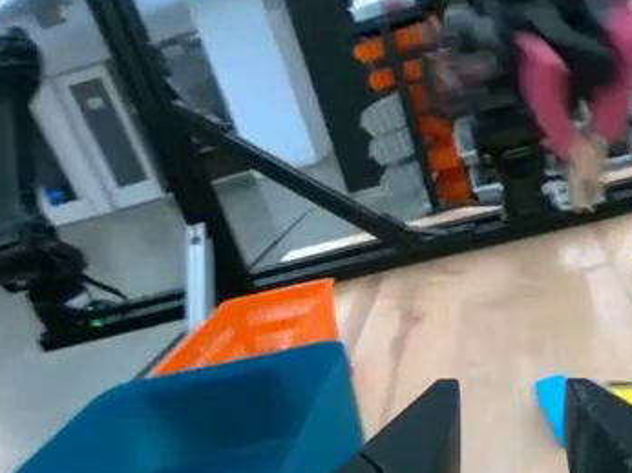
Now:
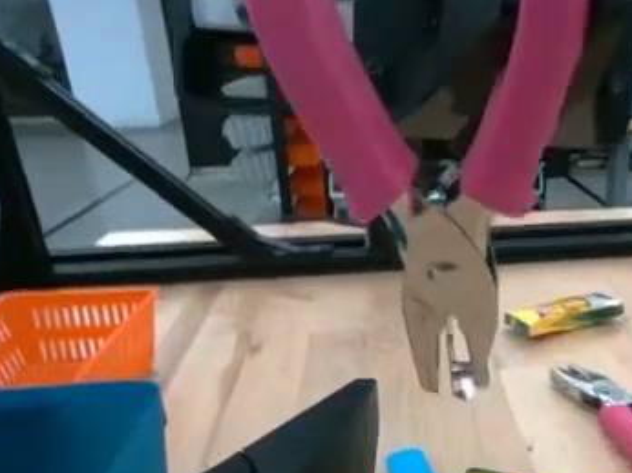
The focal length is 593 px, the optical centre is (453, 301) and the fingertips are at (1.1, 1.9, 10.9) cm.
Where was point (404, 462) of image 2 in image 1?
[548, 387]
